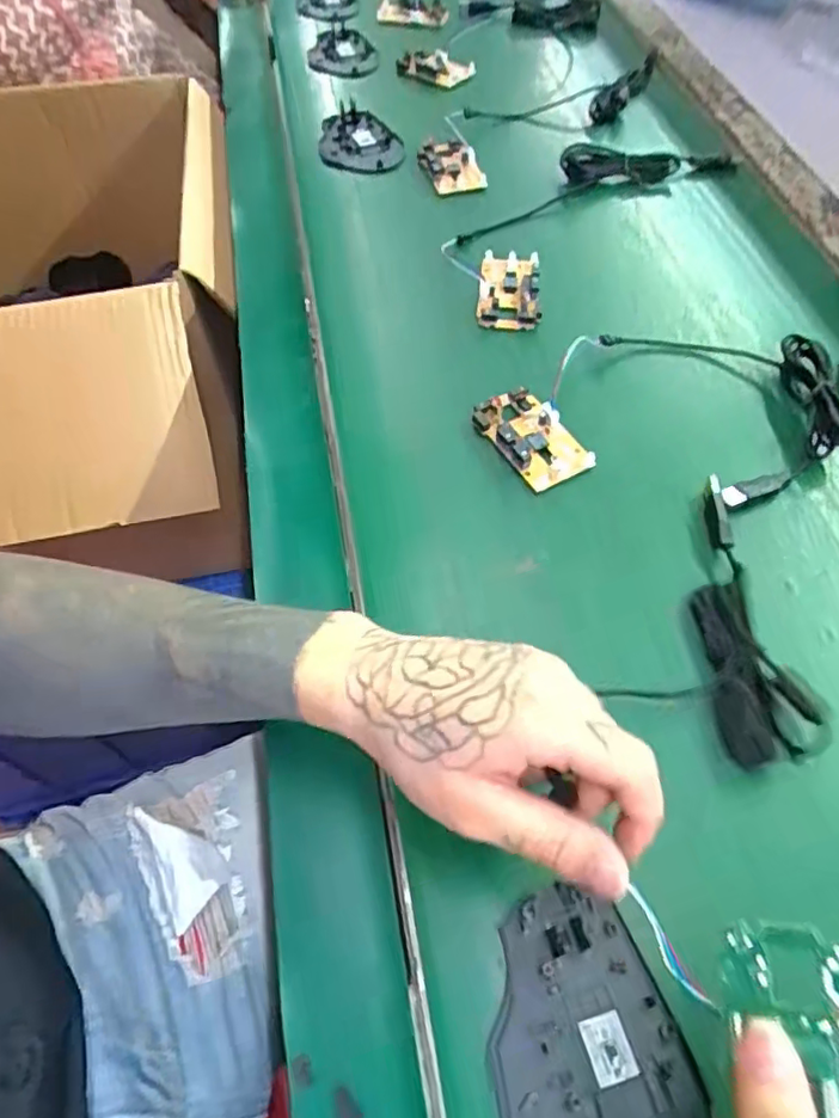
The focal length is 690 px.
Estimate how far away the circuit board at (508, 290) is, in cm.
51.9
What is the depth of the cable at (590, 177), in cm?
60.3
